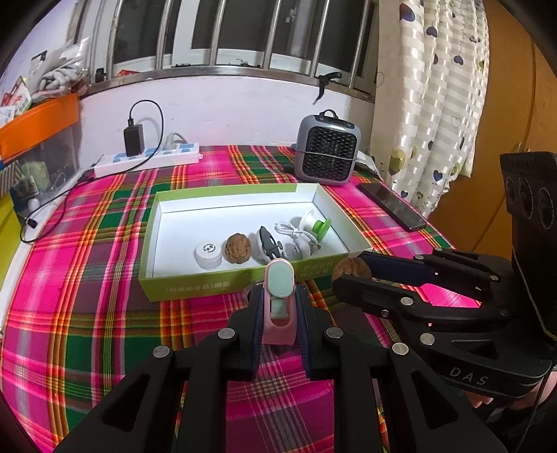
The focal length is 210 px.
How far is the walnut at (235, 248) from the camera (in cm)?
21.8
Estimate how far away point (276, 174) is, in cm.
40.2
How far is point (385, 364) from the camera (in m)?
0.061
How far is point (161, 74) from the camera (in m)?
0.340
